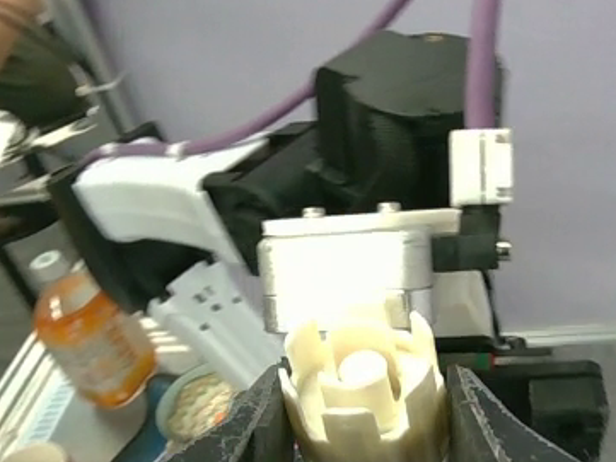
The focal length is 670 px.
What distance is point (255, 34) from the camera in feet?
2.179

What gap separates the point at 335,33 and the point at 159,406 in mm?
421

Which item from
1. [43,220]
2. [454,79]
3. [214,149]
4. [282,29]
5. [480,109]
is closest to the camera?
[480,109]

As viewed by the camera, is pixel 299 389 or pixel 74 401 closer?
pixel 299 389

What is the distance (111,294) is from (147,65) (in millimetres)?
293

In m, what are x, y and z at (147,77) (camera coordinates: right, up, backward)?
(-0.161, 0.155, -0.719)

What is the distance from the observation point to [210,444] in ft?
0.324

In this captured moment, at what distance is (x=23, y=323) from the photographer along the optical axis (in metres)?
2.393

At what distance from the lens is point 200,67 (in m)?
0.699

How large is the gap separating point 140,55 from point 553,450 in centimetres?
67.8

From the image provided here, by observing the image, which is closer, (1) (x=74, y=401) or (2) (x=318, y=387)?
(2) (x=318, y=387)

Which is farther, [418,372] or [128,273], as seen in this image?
[128,273]

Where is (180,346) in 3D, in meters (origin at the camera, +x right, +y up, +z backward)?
(-0.165, -0.153, -0.883)

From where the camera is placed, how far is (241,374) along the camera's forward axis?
51.4cm

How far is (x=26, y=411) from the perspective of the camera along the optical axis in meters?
0.869

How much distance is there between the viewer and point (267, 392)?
4.91 inches

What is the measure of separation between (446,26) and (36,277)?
0.505 m

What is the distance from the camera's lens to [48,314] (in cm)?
76.2

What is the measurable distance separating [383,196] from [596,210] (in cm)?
53.7

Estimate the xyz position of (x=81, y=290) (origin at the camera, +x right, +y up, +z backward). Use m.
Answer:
(-0.251, -0.069, -0.772)

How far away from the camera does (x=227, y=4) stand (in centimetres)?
65.3

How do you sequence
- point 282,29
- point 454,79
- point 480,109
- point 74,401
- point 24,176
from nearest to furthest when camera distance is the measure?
1. point 480,109
2. point 454,79
3. point 282,29
4. point 24,176
5. point 74,401

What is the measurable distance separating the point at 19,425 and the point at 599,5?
804 mm
